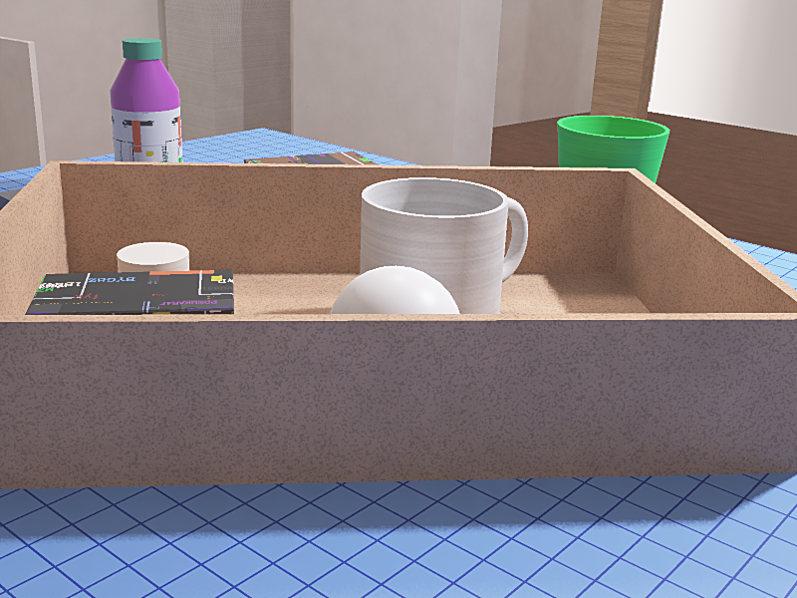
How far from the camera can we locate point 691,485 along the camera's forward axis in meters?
0.42

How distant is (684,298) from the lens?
54.3 cm

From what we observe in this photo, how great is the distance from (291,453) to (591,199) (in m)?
0.32

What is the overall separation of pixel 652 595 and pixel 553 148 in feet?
13.54

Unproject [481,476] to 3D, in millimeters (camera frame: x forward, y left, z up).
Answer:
(416, -36, -77)

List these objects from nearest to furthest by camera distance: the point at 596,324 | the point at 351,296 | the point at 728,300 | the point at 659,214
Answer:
the point at 596,324 < the point at 351,296 < the point at 728,300 < the point at 659,214

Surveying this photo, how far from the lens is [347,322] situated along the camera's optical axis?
38.3 cm

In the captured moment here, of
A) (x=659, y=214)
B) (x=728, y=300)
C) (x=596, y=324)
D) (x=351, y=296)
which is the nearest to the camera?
(x=596, y=324)

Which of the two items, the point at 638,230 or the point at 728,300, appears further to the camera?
the point at 638,230

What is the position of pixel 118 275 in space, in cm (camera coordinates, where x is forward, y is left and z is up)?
(45.5, 13.3, 1.1)

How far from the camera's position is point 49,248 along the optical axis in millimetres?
575

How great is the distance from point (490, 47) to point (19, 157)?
118.6 centimetres

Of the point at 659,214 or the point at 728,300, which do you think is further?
the point at 659,214

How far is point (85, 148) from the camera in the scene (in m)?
3.34

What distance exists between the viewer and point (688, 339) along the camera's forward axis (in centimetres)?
40.0

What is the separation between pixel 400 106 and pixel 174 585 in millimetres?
2281

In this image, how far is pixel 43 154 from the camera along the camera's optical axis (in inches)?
76.46

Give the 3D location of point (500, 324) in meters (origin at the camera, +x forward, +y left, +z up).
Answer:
(0.389, -0.041, -0.010)

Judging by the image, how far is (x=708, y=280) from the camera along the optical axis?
51.2 centimetres

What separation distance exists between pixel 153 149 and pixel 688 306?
44.3 cm

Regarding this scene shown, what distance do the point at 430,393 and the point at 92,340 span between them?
0.14m

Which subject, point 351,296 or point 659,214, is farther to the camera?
point 659,214

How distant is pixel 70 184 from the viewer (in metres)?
0.60
